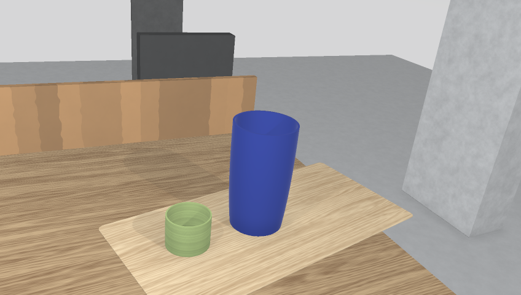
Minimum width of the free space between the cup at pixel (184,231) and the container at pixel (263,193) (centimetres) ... 5.2
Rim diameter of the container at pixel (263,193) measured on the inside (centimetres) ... 11.1
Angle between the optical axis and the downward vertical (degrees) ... 66
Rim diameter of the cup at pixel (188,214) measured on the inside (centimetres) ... 7.4
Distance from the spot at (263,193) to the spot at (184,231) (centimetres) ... 14.9
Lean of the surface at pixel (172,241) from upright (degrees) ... 0
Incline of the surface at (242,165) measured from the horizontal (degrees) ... 89
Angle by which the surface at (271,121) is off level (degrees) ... 90
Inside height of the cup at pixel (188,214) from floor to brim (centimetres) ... 5.7
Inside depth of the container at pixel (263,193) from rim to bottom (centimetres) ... 20.1
